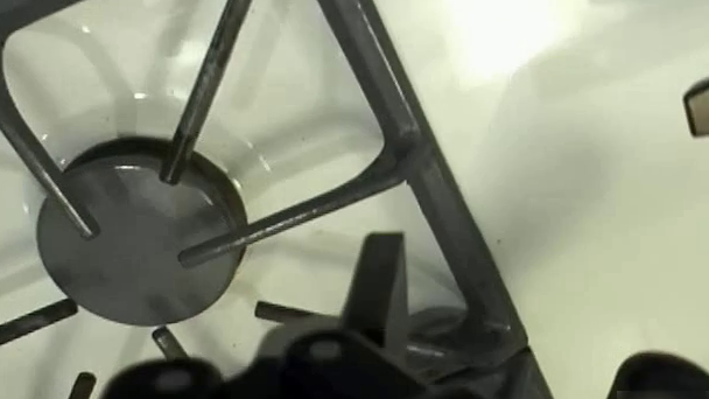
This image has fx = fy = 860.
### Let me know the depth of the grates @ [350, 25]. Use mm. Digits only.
321

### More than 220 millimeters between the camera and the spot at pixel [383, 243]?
no

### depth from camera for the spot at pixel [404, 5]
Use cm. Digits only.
32.0

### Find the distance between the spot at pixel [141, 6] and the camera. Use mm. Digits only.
349

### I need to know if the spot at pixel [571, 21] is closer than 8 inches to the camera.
no

